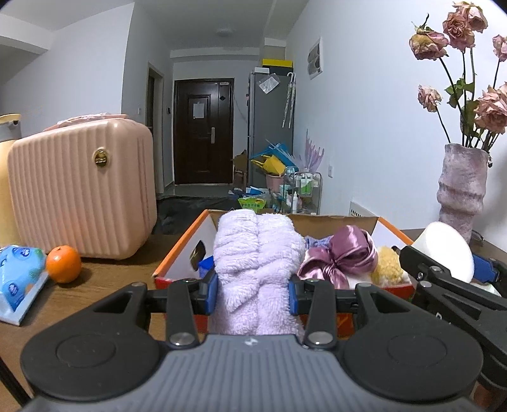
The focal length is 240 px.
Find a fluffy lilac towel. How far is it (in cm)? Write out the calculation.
Pixel: (257, 251)
Edges: (216, 271), (291, 274)
Size in the image = sqrt((291 - 216)^2 + (274 - 271)^2) = 75 px
Actual size: about 4.2 cm
Distance from the camera = focal length * actual size / size in the image = 240 * 4.2 / 75 = 13.4 cm
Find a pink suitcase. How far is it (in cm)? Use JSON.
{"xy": [81, 182], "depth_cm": 29.5}
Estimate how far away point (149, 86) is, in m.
3.06
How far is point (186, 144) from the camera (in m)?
4.39
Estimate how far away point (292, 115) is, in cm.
273.8
